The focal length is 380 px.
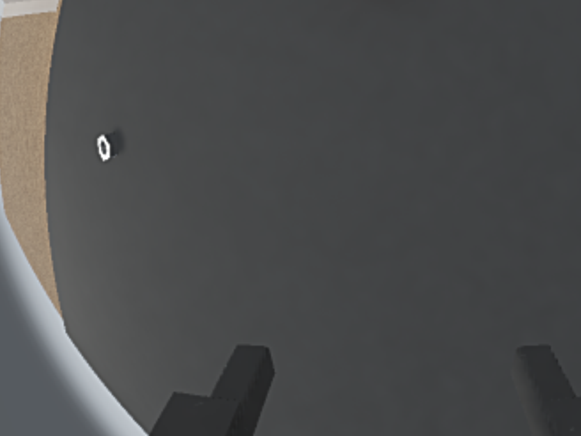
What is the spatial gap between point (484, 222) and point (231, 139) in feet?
0.623

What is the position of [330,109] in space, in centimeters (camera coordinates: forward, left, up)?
(22.5, -2.2, 6.7)

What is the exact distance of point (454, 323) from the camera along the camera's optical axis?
0.219m

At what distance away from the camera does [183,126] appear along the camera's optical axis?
313 millimetres

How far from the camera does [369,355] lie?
0.895 feet

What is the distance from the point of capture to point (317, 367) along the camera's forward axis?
0.314 m

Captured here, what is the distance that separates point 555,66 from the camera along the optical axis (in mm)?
140

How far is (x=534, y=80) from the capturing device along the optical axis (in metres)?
0.149

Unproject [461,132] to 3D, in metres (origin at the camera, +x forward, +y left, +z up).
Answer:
(0.181, -0.088, 0.047)

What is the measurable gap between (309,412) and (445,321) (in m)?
0.202

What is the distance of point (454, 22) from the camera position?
164mm

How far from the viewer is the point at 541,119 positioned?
15.3cm
